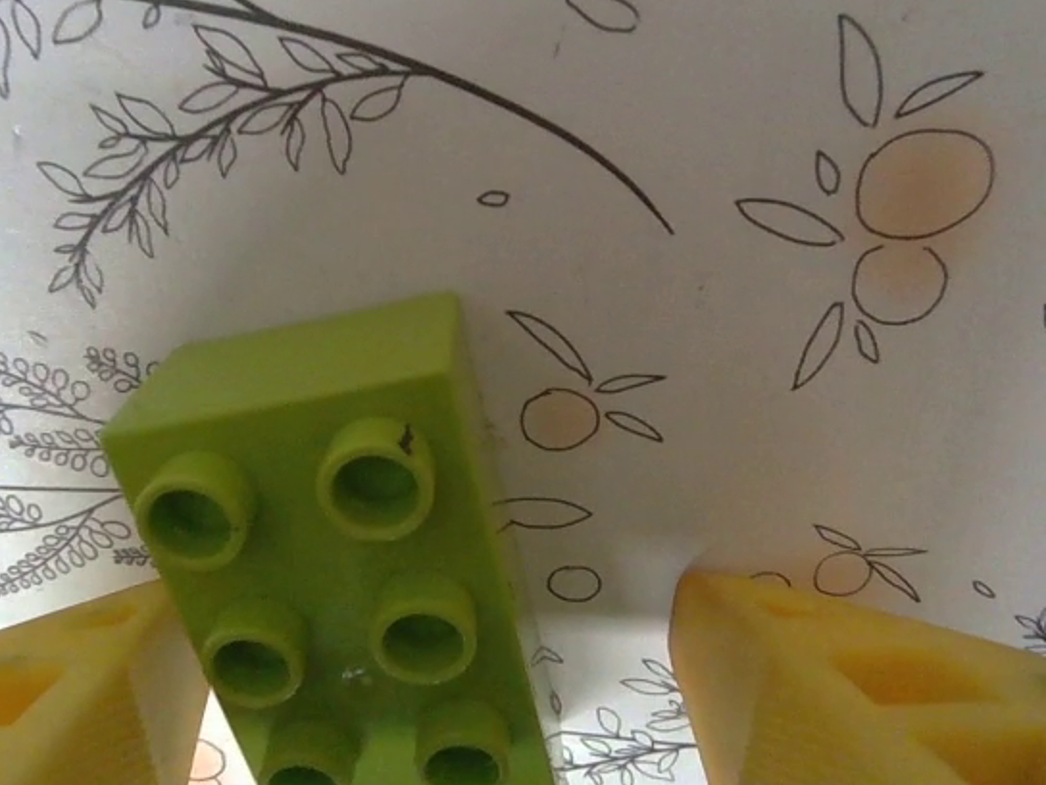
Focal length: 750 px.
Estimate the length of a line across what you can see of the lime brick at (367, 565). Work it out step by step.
Real size ≈ 3.2 cm
Edge pixels: (180, 606), (505, 535)
Size in pixels = √((505 − 180)² + (606 − 535)²) = 333 px
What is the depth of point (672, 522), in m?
0.087
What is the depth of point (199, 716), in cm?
8.8
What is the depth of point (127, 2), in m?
0.069
